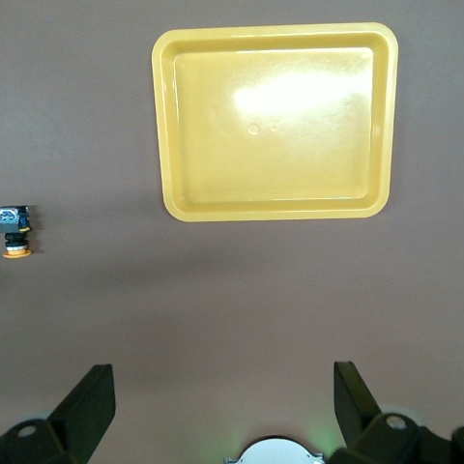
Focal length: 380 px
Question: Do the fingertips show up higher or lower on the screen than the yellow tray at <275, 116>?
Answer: lower

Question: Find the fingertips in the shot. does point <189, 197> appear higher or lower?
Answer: higher

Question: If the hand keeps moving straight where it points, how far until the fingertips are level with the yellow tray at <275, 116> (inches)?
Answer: 16

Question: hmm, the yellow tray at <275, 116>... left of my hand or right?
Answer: right

